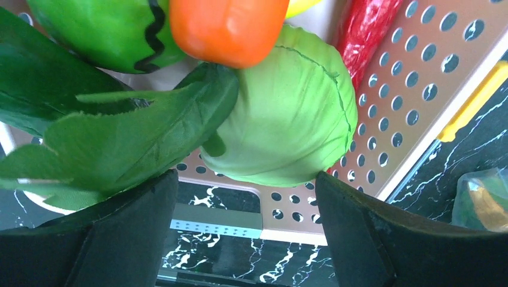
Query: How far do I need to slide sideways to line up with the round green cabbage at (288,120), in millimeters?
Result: Roughly 20mm right.
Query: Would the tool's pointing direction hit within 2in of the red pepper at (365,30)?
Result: no
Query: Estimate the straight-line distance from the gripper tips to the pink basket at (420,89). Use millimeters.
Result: The fingertips are 104mm from the pink basket at (420,89).
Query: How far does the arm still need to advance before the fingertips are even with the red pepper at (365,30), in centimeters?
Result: I'd say 6.6cm.
